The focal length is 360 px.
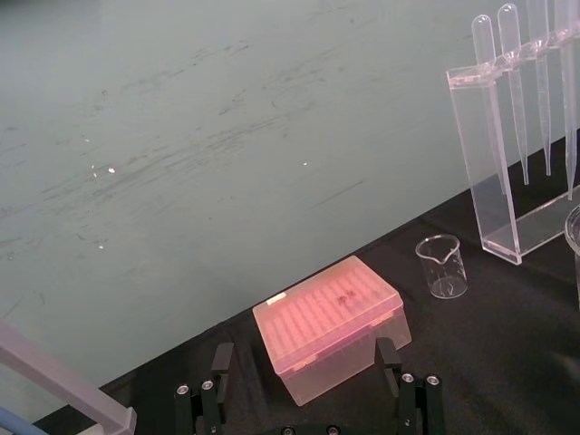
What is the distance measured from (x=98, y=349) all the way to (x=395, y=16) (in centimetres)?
80.1

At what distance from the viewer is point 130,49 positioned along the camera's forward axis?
1.731 ft

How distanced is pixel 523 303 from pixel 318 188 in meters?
0.438

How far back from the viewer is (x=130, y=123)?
1.818 feet

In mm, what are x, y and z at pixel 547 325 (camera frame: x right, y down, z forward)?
(185, 79, 259)

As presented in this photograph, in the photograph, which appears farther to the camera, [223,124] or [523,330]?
[223,124]

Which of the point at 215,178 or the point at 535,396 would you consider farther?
the point at 215,178

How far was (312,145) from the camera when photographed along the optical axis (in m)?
0.654

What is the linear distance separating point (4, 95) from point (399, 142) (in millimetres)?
648

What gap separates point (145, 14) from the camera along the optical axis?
521 mm

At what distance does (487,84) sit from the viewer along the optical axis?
0.279 meters

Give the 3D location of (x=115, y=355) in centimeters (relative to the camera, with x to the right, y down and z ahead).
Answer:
(-33.0, 25.7, 66.2)

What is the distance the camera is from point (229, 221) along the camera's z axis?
65.0 cm

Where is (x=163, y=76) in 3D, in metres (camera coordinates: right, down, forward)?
(-0.199, -0.217, 0.550)

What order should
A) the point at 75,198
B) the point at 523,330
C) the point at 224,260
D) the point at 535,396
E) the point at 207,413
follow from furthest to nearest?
the point at 224,260 > the point at 75,198 > the point at 523,330 > the point at 535,396 > the point at 207,413

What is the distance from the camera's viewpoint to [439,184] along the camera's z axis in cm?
76.6

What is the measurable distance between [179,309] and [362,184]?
42.2cm

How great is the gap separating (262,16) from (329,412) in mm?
559

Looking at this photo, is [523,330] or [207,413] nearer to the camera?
[207,413]

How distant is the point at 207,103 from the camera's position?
58.0 cm

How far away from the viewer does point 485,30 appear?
0.278 metres

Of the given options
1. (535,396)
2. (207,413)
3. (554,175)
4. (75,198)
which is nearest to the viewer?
(207,413)

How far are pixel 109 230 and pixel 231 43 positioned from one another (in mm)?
363
